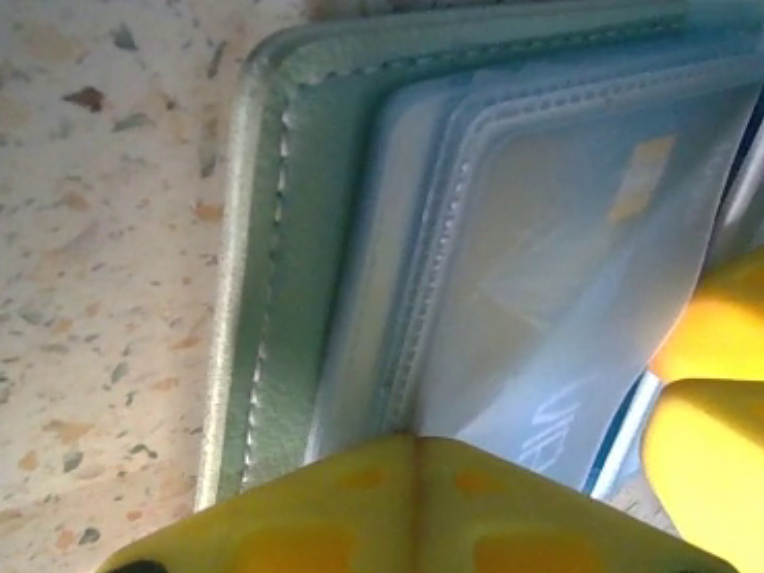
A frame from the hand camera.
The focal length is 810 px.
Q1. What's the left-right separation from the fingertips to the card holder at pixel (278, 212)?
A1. About 12 millimeters to the left, I think.

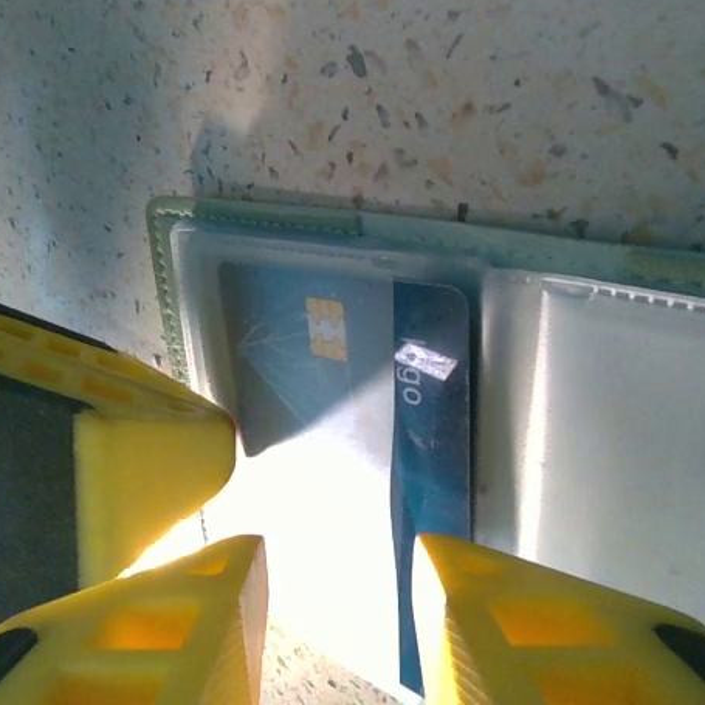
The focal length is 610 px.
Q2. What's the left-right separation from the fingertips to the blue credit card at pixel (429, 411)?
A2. About 15 millimeters to the right, I think.

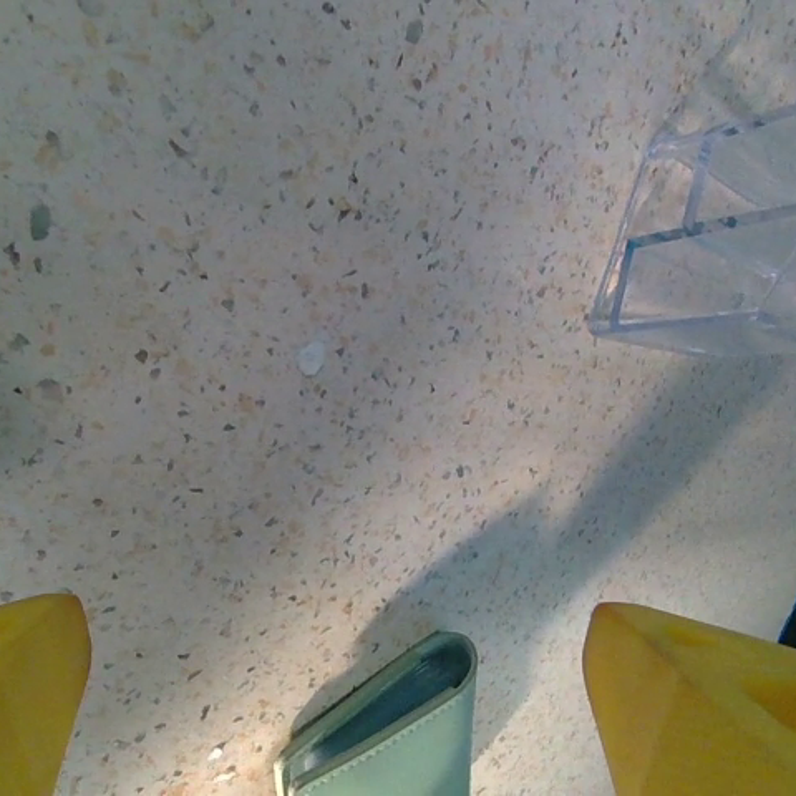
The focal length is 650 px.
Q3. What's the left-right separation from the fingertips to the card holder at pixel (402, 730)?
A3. About 21 millimeters to the right, I think.

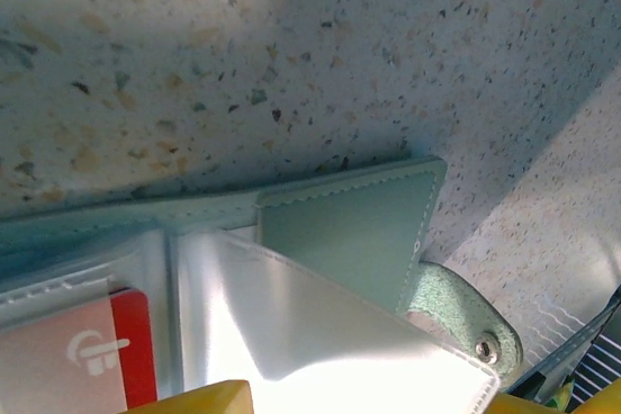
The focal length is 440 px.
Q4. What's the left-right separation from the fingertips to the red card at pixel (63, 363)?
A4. About 45 millimeters to the left, I think.

